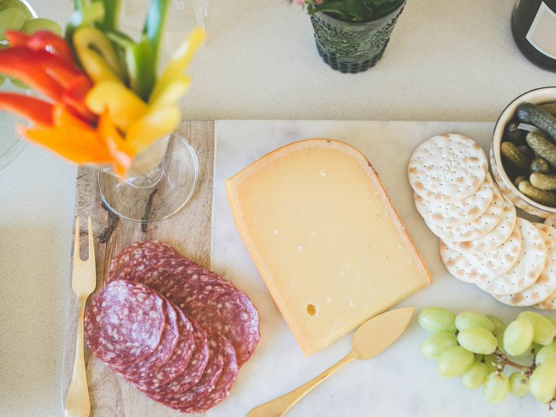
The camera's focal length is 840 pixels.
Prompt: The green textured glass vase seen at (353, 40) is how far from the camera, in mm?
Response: roughly 598 mm

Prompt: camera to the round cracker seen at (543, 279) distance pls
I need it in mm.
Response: roughly 599 mm

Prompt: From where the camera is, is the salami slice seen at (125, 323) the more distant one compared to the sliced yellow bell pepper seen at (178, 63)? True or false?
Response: true

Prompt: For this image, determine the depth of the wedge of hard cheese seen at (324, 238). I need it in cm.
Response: roughly 61.1 cm

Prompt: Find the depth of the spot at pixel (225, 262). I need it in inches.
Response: roughly 24.3 in

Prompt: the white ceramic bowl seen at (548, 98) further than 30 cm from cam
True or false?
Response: true

